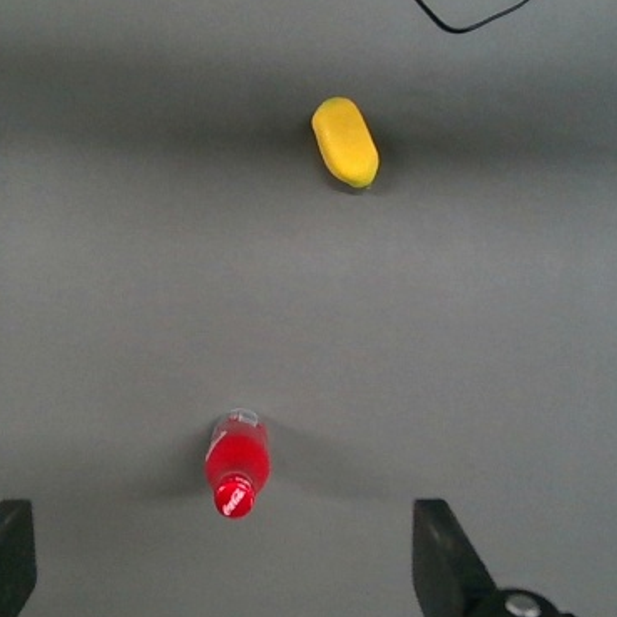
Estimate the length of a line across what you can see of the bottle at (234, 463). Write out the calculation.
True span ~ 5.1 cm
Opposite edges: (206, 463), (270, 463)
Span in pixels = 270 - 206 = 64 px
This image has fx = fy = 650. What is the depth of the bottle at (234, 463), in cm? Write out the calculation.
Distance from the camera = focal length * true span / span in pixels = 650 * 5.1 / 64 = 51.8 cm
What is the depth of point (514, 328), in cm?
62.7
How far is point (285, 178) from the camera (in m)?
0.621
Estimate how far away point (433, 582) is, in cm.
11.7
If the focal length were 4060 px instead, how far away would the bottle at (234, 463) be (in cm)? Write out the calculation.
Distance from the camera = focal length * true span / span in pixels = 4060 * 5.1 / 64 = 323.5 cm
